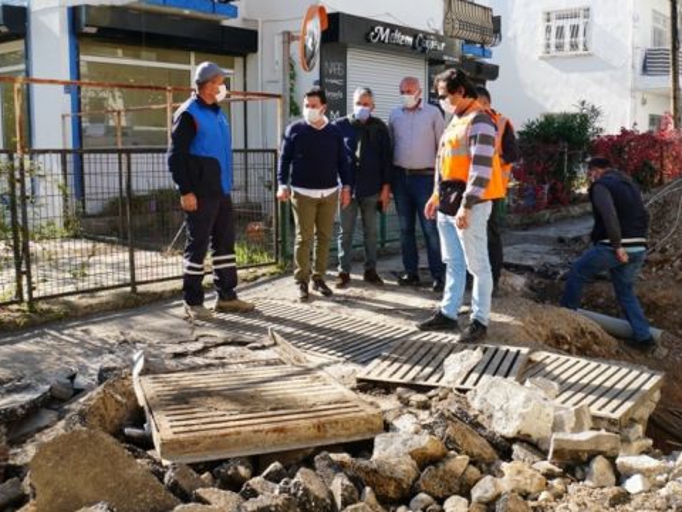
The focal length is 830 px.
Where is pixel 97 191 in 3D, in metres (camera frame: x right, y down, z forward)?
(-2.44, -0.65, 8.50)

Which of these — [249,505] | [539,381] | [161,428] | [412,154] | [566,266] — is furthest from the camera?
[566,266]

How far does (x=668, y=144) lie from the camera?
59.8 ft

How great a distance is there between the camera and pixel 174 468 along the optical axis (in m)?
3.79

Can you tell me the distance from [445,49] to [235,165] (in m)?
10.4

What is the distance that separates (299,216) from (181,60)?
864cm

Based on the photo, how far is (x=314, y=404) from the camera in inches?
180

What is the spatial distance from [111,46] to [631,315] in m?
10.2

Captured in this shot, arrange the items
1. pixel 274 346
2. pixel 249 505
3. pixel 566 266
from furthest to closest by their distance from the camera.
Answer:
pixel 566 266
pixel 274 346
pixel 249 505

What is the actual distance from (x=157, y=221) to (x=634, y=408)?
553 cm

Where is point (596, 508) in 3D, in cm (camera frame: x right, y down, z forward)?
(115, 114, 371)

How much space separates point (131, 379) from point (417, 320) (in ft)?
9.27

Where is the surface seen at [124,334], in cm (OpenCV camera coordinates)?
(-174, 64, 680)

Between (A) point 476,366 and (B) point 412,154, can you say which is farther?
(B) point 412,154

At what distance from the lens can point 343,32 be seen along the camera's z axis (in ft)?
49.9

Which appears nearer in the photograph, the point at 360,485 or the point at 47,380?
the point at 360,485

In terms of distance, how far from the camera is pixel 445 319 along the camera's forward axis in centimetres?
654

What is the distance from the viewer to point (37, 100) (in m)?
13.5

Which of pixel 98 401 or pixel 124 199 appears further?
pixel 124 199

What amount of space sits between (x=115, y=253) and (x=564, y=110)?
2513 cm

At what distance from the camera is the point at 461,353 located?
5.55 metres

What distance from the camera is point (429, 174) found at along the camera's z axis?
7.97 m

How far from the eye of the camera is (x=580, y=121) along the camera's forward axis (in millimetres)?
17049
